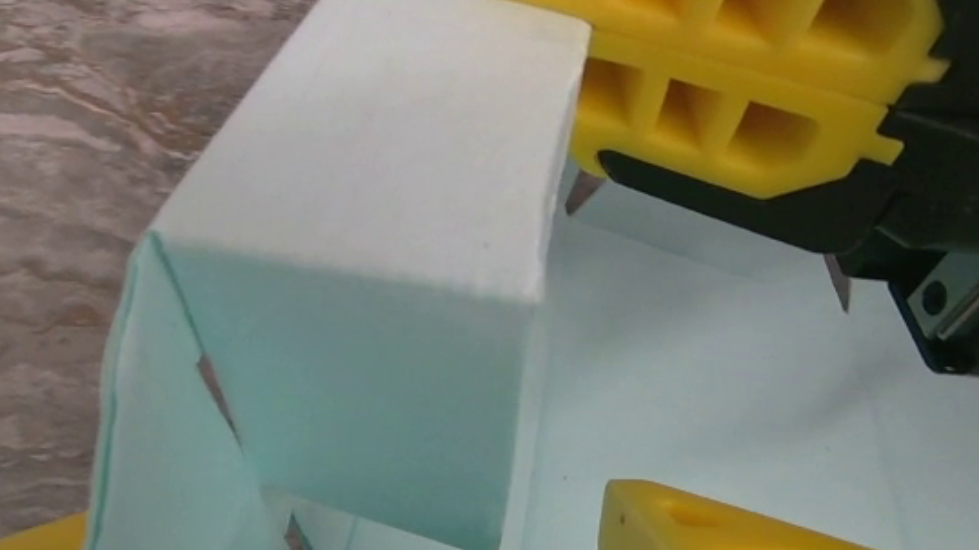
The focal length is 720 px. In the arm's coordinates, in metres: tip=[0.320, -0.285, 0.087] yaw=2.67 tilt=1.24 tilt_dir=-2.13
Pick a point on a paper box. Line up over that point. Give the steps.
Paper box: at (364, 269)
Spot straight below the gripper: (420, 519)
Offset right in the picture: about -0.015 m
Offset up in the picture: about 0.005 m
Picture right, in the arm's axes = (cos(yaw), sin(yaw)) = (cos(2.67), sin(2.67)) = (-0.891, 0.454)
Picture up, in the arm's axes = (-sin(yaw), cos(yaw)) = (-0.454, -0.891)
Move = offset right * picture right + offset up * picture up = -0.015 * (-0.891, 0.454) + 0.005 * (-0.454, -0.891) = (0.011, -0.011) m
Target = tip + move = (0.320, -0.285) + (0.011, -0.011) = (0.331, -0.296) m
Distance to move = sqrt(0.011^2 + (-0.011)^2) = 0.016 m
Lined up already (within 0.02 m)? 0.016 < 0.02, so yes
